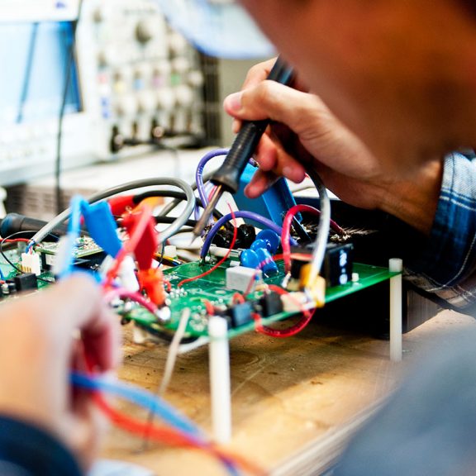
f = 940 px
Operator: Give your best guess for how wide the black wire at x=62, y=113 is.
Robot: 0.004 meters.
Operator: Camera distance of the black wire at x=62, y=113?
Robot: 0.991 meters.
